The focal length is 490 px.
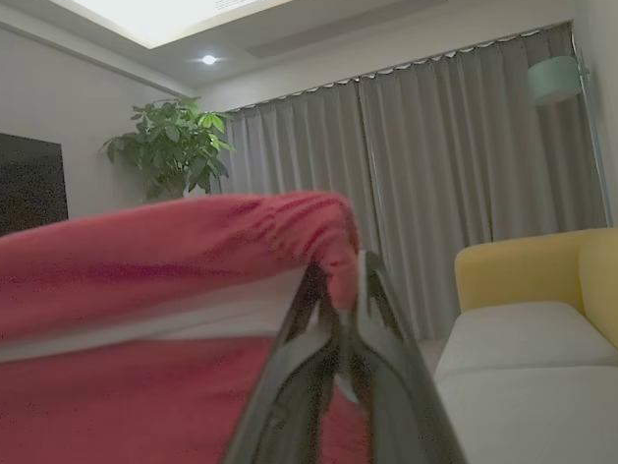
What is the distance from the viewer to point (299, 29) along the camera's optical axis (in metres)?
3.513

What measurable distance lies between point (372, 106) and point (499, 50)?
38.80 inches

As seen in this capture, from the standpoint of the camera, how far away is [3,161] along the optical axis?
2523 mm

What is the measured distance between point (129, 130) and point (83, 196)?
69.7 cm

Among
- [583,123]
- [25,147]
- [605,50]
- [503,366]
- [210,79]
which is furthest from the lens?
[210,79]

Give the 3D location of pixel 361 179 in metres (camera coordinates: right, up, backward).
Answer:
(0.405, 0.407, -3.716)

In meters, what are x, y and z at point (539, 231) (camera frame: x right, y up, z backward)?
(1.588, 0.004, -3.227)

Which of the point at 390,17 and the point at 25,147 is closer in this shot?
the point at 25,147

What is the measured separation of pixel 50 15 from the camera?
113.90 inches

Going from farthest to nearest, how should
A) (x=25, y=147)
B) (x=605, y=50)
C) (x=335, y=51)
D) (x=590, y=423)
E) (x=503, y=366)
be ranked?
(x=335, y=51)
(x=25, y=147)
(x=605, y=50)
(x=503, y=366)
(x=590, y=423)

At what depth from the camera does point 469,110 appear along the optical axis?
11.194 ft

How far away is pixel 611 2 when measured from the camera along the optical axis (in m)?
2.165

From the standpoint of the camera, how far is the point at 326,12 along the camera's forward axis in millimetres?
3298

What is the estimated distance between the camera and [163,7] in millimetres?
3386

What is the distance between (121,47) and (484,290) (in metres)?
2.864

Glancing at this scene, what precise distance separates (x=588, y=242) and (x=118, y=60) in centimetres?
316.1

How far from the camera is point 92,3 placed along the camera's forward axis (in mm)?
3043

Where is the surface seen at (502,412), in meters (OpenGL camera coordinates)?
(0.407, -0.379, -0.992)

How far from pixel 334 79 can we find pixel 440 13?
91.5 cm

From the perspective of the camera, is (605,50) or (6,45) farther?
(6,45)

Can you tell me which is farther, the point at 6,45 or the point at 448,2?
the point at 448,2

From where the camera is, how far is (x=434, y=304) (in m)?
3.497

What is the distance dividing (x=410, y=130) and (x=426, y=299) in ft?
4.145
